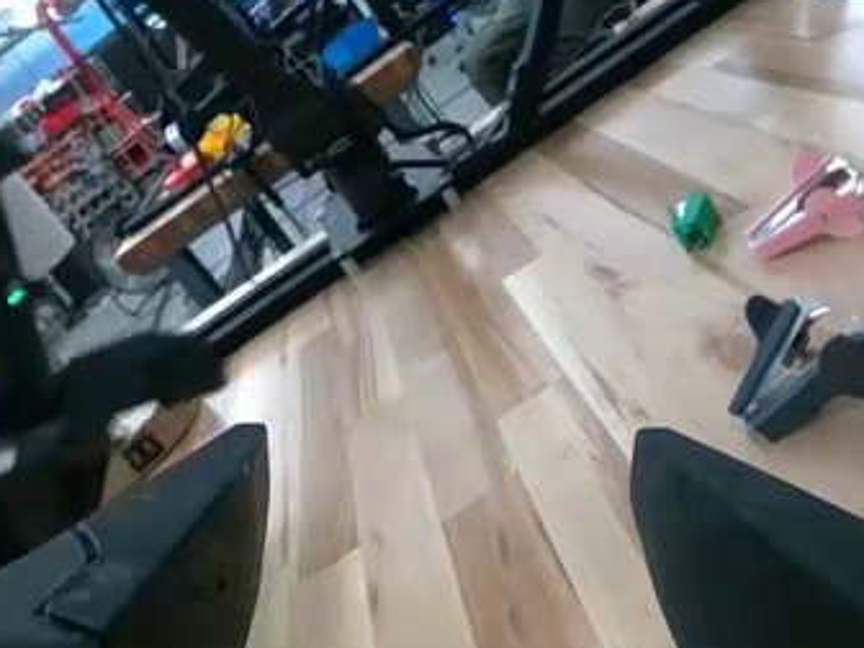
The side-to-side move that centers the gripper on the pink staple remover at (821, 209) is 19 centimeters to the right.
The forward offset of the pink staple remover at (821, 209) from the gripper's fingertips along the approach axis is 28 centimeters.
